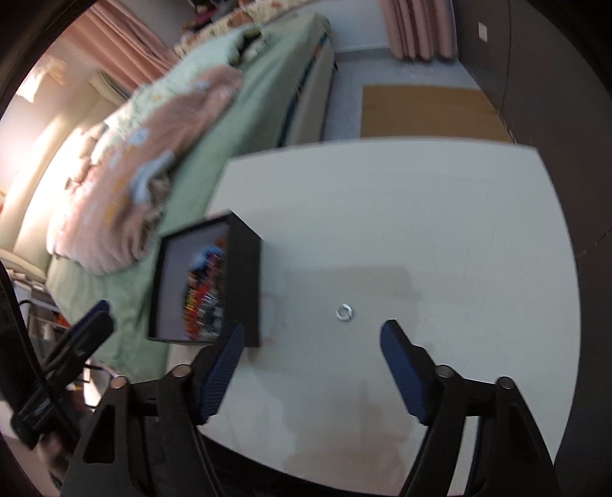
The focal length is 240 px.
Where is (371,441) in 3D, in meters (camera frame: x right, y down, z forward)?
(0.049, 0.141, 0.143)

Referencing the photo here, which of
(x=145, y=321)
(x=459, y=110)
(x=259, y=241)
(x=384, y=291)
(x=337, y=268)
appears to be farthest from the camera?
(x=459, y=110)

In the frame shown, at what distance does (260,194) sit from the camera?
274 millimetres

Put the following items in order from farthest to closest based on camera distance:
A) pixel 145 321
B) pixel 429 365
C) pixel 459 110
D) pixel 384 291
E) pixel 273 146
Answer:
pixel 459 110 > pixel 273 146 > pixel 145 321 > pixel 384 291 > pixel 429 365

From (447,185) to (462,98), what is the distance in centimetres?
108.4

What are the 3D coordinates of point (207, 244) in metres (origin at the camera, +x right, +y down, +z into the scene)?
(-0.115, -0.021, 0.252)

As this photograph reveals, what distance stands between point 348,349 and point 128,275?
0.392 meters

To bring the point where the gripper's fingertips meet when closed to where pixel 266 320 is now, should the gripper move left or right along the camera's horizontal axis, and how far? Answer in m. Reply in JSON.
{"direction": "left", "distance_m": 0.040}

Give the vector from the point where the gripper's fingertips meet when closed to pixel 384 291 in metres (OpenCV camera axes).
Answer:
(0.060, -0.014, 0.057)

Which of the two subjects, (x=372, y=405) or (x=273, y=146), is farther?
(x=273, y=146)

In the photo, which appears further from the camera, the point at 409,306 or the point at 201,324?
the point at 201,324

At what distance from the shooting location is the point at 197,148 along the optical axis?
399 mm

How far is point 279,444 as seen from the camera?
0.534 ft

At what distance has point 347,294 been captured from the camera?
0.196 meters

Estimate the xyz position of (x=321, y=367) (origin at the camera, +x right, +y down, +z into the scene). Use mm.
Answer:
(10, 86, 181)

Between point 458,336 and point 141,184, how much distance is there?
1.635ft

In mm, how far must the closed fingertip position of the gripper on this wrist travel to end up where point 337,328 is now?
66

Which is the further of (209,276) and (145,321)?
(145,321)

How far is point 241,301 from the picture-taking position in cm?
19.9

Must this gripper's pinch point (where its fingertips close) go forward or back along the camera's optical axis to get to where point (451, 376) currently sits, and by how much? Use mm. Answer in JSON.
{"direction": "back", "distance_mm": 63}

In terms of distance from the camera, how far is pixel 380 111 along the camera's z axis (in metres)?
0.871

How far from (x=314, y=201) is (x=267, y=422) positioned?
0.223 m

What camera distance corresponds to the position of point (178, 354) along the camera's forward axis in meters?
0.234

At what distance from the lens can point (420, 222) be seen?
0.194 metres

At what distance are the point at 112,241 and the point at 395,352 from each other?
0.445 meters

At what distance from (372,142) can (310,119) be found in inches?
22.25

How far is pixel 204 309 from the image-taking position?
0.208m
